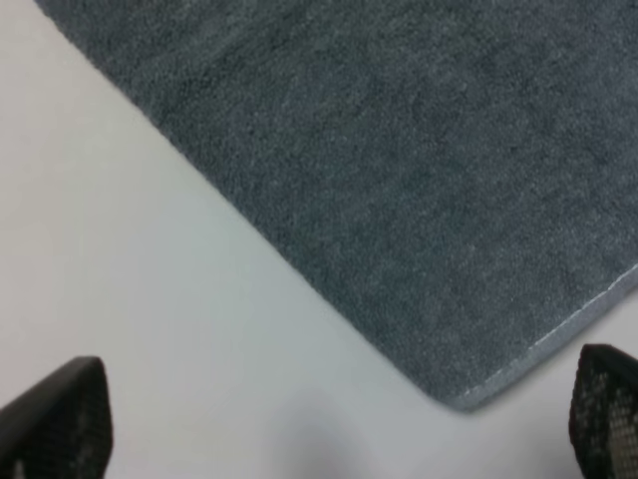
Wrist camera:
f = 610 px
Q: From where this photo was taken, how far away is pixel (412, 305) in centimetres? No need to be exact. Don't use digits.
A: Twenty-one centimetres.
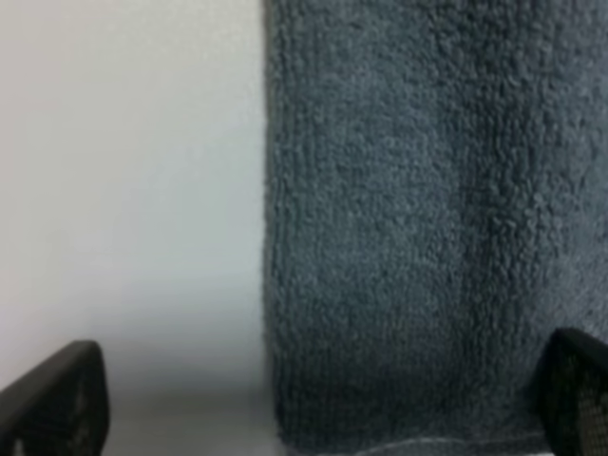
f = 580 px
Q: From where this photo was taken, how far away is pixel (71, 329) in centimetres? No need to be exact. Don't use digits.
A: Twelve centimetres.
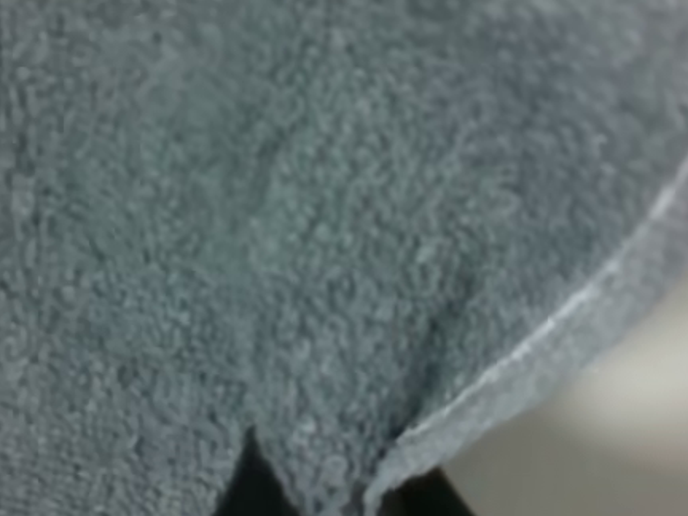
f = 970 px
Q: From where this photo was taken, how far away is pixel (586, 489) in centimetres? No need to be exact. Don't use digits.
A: Sixteen centimetres.
